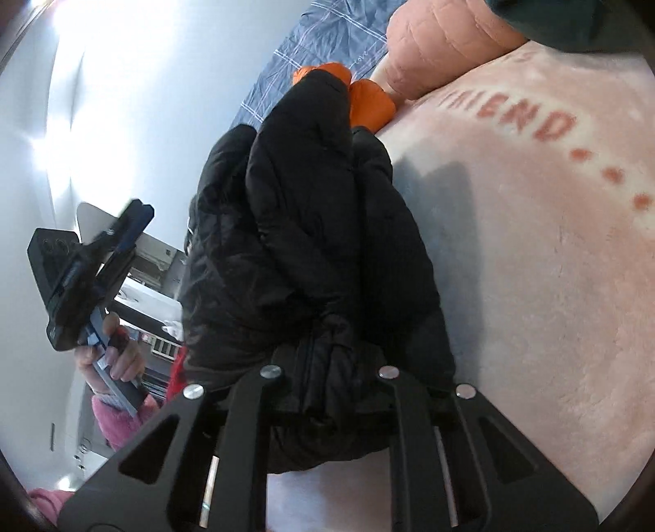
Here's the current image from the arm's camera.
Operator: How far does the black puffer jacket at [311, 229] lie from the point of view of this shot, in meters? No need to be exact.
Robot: From the lens, the black puffer jacket at [311, 229] is about 0.10 m away.
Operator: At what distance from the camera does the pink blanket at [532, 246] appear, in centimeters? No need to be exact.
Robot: The camera is separated from the pink blanket at [532, 246] by 9 cm.
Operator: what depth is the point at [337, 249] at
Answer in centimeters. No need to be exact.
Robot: The camera sees the point at [337, 249] at a depth of 10 cm.
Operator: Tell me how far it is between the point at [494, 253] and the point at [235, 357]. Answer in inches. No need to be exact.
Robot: The point at [494, 253] and the point at [235, 357] sit about 5 in from each other.
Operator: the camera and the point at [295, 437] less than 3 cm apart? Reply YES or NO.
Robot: NO.
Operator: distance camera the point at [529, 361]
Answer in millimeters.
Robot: Measured from the camera, the point at [529, 361] is 75 mm away.
